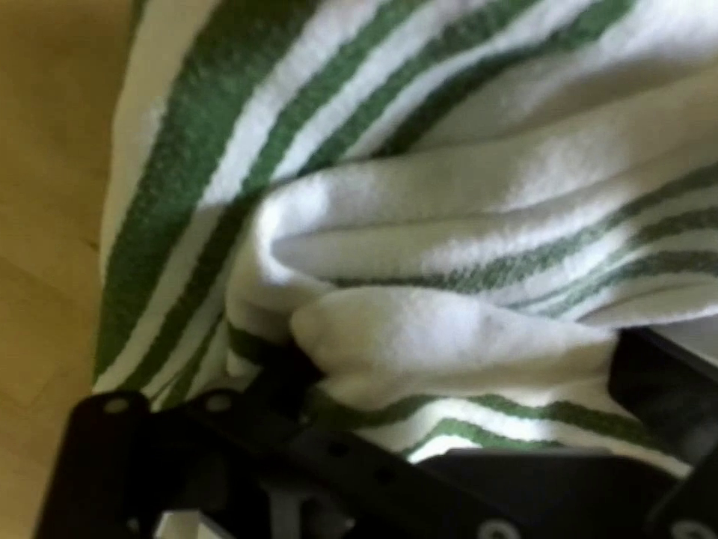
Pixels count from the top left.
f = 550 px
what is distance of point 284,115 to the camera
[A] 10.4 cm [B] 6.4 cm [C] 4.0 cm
A
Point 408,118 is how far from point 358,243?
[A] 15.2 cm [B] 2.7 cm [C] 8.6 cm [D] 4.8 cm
B
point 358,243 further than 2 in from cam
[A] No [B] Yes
B
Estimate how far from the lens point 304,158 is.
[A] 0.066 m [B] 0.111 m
B
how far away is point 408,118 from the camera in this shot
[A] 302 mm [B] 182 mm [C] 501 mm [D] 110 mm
D
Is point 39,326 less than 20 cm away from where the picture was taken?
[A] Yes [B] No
A
